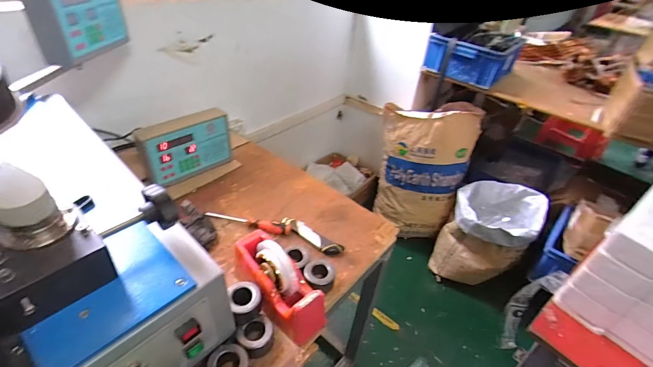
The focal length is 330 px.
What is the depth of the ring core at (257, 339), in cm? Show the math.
Edges: (239, 344), (273, 324)
True span ≈ 6.7 cm
Apparent span = √((273 − 239)² + (344 − 324)²) = 39 px
Depth = focal length × true span / apparent span = 330 × 6.7 / 39 = 56.7 cm
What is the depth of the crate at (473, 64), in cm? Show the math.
Edges: (423, 58), (515, 62)
True span ≈ 38.9 cm
Apparent span = √((515 − 423)² + (62 − 58)²) = 92 px
Depth = focal length × true span / apparent span = 330 × 38.9 / 92 = 139.5 cm
